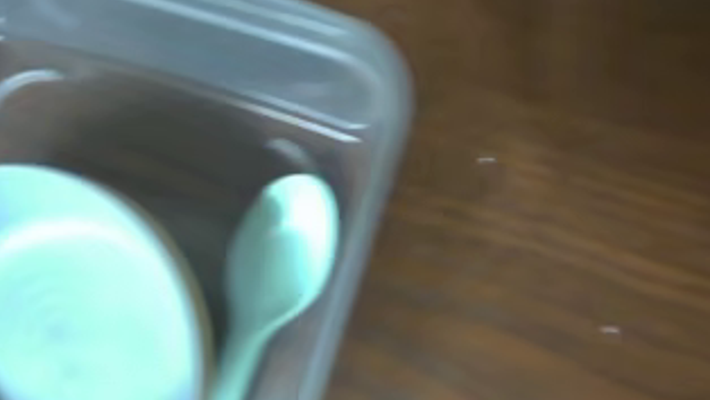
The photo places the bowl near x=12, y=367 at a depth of 24.1 cm.
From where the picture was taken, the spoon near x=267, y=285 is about 24.9 cm away.
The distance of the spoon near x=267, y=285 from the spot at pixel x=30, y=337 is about 8.6 cm.
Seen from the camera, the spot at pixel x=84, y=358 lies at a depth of 24.0 cm.
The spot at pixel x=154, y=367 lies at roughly 23.5 cm from the camera.
